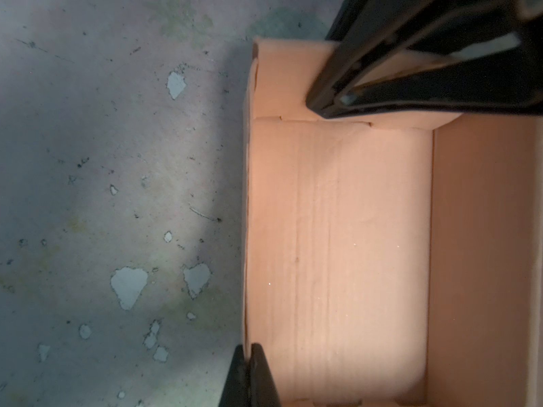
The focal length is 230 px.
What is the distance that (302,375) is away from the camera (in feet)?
0.382

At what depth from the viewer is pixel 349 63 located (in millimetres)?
77

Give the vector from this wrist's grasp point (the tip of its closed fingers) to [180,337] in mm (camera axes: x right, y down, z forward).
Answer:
(-37, 8, 22)

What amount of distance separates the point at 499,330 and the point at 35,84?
24.1cm

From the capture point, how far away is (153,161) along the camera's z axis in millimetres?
115

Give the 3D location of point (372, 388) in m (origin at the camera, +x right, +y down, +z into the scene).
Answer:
(0.054, 0.093, 0.122)

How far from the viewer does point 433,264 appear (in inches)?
5.15

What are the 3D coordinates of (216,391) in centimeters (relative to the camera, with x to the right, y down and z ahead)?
(-2.9, 9.3, 11.2)

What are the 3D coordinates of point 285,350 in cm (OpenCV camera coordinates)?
(0.7, 7.2, 11.5)

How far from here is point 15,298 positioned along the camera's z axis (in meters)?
0.101

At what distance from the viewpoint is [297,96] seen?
0.350ft

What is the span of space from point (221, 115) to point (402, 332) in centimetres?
14.5

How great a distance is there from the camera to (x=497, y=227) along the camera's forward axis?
106 mm

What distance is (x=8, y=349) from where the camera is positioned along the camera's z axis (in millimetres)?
99

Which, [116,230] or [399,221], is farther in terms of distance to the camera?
[399,221]

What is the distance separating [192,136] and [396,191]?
113 mm

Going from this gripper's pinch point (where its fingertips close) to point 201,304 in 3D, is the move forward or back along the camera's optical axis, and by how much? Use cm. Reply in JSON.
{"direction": "forward", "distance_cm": 2.5}

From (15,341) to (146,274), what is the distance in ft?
0.248

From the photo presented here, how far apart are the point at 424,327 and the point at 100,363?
0.175m

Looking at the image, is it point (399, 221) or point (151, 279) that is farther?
point (399, 221)

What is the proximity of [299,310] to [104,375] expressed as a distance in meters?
0.107

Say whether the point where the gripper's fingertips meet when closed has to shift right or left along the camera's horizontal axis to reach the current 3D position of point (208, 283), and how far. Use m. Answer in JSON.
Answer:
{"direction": "left", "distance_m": 0.023}

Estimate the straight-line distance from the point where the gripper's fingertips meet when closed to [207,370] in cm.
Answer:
4.1

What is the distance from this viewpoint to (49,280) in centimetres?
10.4
